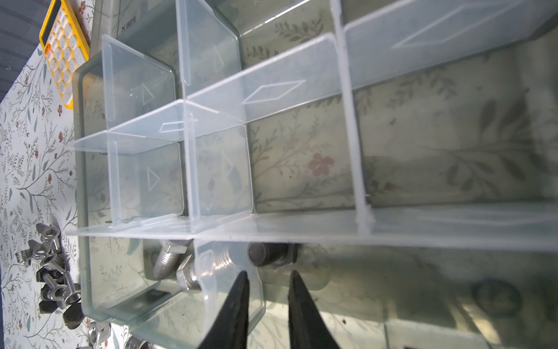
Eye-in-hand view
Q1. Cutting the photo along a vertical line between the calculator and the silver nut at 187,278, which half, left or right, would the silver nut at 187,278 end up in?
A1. Right.

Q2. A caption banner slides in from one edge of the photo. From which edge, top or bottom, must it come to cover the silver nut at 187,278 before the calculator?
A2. Bottom.

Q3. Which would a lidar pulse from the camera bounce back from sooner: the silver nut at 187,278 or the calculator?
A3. The silver nut.

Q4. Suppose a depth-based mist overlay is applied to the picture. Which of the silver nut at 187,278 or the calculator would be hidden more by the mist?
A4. The calculator.

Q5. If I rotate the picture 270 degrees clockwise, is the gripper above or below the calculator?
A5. Above.

